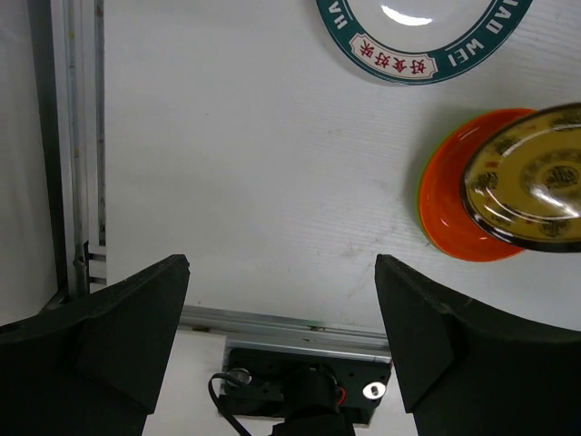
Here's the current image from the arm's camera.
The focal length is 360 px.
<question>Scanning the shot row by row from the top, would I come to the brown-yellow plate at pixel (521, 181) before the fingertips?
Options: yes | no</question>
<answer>yes</answer>
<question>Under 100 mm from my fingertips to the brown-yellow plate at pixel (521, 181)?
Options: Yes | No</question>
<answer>No</answer>
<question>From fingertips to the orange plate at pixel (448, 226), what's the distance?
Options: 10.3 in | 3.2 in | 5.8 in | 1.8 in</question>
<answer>10.3 in</answer>
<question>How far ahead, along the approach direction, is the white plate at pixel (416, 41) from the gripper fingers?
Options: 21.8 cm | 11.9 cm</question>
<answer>21.8 cm</answer>
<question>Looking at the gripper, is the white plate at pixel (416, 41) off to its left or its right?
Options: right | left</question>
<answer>right</answer>
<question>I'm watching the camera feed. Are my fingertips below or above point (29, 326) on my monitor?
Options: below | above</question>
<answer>above</answer>
